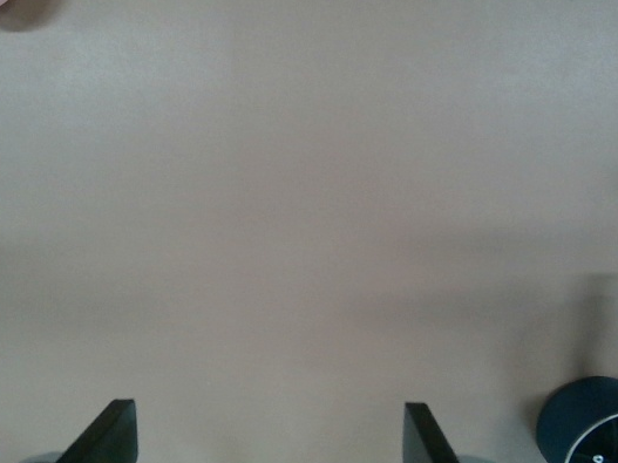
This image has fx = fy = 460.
| point x=258, y=210 camera distance | 0.555 metres |
| depth at point x=206, y=27 | 0.509 metres |
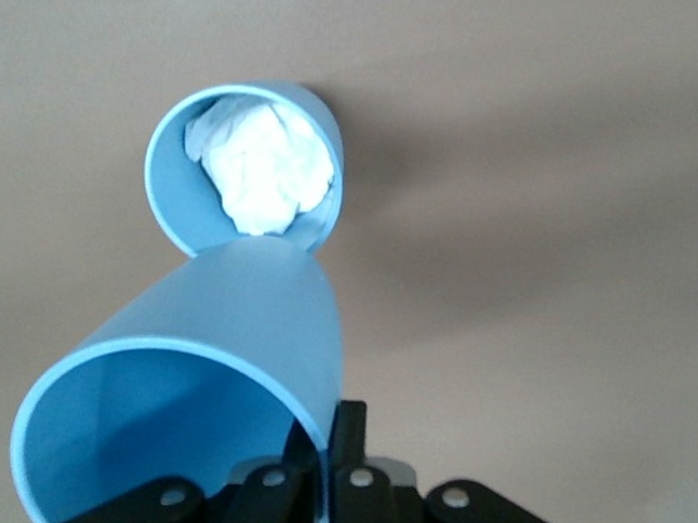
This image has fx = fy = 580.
| point x=340, y=508 camera distance | 0.109 metres |
| depth at point x=154, y=206 | 0.248 metres |
